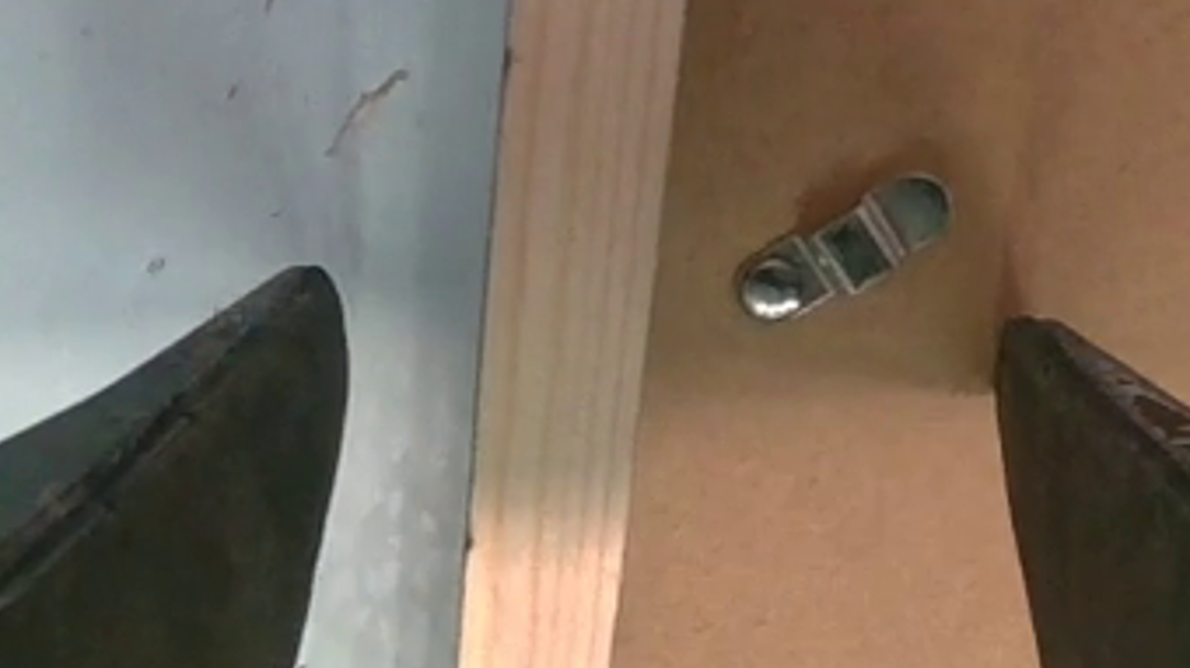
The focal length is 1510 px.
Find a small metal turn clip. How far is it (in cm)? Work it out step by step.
Location: (848, 250)
Endpoints: (745, 307), (947, 196)
Apparent size = √((947 − 745)² + (307 − 196)²) = 230 px
Physical size ≈ 2.3 cm
Distance = focal length × physical size / apparent size = 1510 × 2.3 / 230 = 15.1 cm
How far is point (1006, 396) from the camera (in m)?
0.142
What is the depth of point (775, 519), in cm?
16.2
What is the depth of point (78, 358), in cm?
15.6
